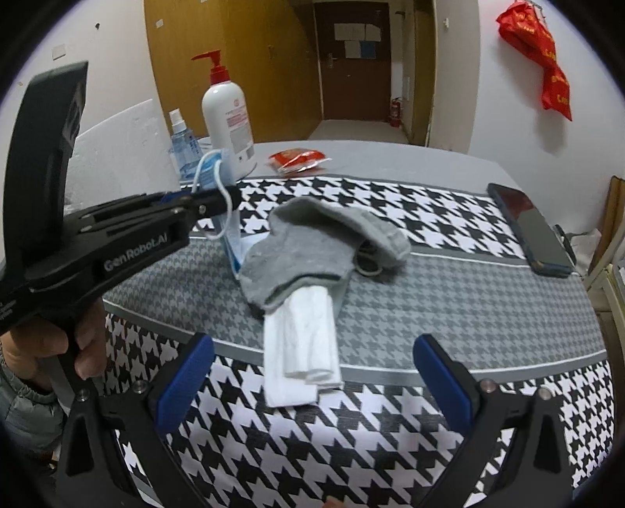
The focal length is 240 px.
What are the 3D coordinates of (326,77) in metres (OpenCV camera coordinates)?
(0.204, -2.793, 2.732)

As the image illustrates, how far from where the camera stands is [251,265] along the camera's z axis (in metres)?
0.16

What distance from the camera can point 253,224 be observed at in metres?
0.24

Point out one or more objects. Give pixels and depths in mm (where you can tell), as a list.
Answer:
- mask (213, 167): 138 mm
- folded white tissue (300, 352): 119 mm
- dark phone (531, 231)

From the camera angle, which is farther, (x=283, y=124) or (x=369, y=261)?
(x=283, y=124)

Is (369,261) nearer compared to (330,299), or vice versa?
(330,299)

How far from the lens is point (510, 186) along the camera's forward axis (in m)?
0.28

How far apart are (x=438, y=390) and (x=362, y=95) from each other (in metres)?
3.85

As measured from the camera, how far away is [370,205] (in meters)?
0.25

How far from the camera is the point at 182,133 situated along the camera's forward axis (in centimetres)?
30.3

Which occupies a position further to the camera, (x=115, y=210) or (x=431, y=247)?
(x=431, y=247)

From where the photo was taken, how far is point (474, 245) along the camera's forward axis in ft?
0.65

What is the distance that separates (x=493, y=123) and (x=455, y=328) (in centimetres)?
124.4

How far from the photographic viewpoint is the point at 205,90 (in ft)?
3.39

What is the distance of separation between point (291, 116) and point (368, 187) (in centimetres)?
223.0

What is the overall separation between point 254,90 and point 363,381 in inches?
68.51

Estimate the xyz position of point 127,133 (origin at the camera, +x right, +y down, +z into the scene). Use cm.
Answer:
(-21.1, -15.0, 17.9)

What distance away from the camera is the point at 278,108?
168.0 cm
